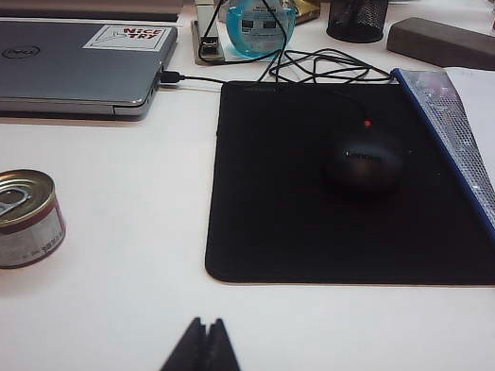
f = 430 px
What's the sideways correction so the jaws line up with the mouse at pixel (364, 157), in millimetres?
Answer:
91 millimetres to the right
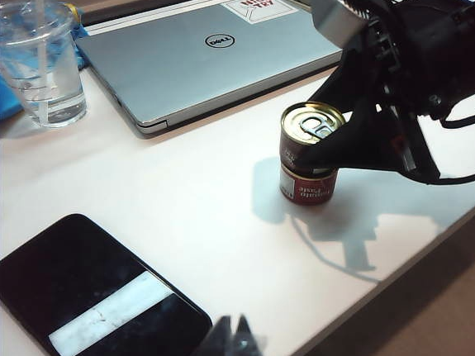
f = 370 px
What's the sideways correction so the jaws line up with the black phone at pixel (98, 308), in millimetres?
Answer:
111 millimetres to the left
